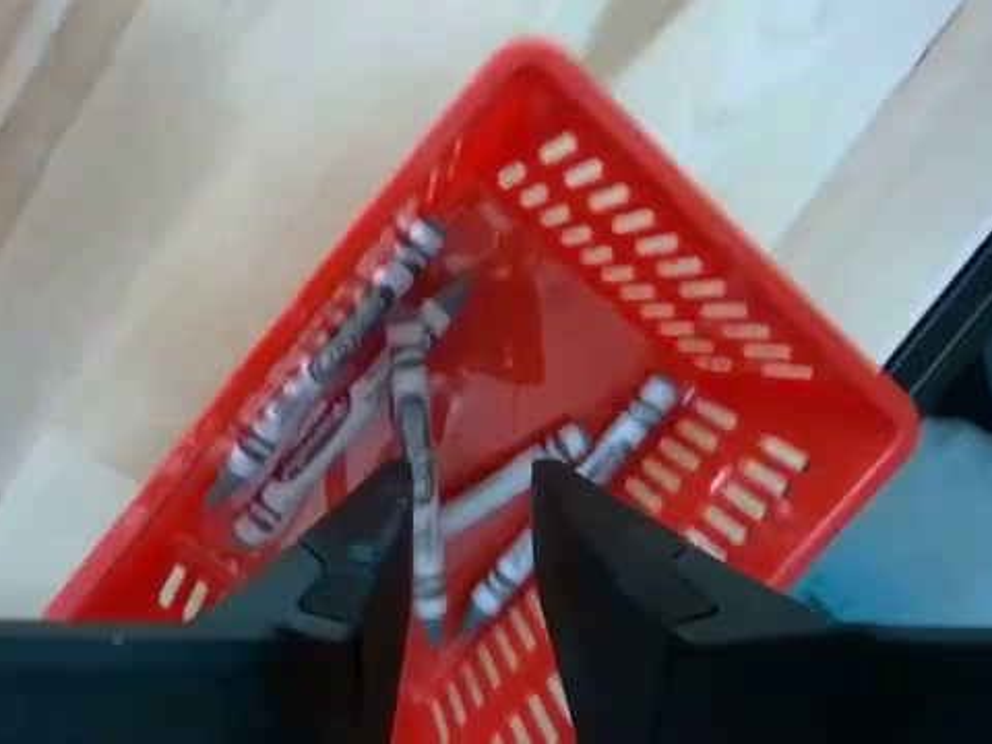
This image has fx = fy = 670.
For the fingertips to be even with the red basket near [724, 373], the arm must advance 6.2 cm.
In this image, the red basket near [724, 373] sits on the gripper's right.
